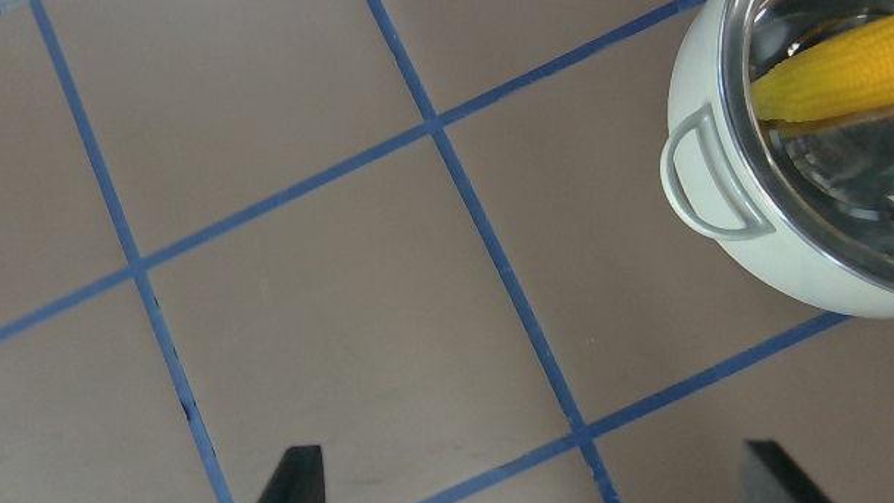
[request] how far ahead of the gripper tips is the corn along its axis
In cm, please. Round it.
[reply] 22
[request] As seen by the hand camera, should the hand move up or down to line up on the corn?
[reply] up
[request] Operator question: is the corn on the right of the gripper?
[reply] yes
